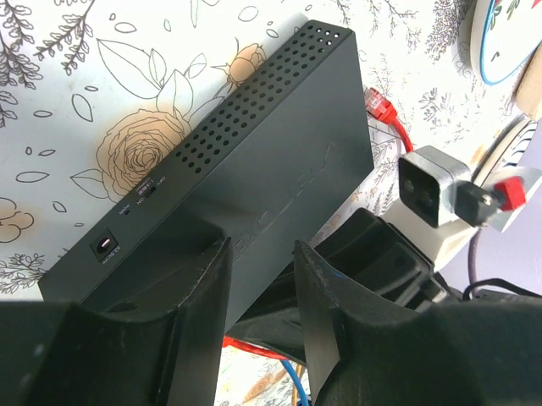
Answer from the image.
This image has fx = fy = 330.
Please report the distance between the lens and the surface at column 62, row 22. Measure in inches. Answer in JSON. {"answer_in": 3.6}
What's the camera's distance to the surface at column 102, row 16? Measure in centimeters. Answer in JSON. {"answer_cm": 9.7}
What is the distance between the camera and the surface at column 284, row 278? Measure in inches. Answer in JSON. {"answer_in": 8.7}
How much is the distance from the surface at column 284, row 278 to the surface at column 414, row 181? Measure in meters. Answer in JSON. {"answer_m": 0.106}
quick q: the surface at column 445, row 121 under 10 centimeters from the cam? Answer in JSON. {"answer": false}
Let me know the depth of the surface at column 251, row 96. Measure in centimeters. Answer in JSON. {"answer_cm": 13.3}
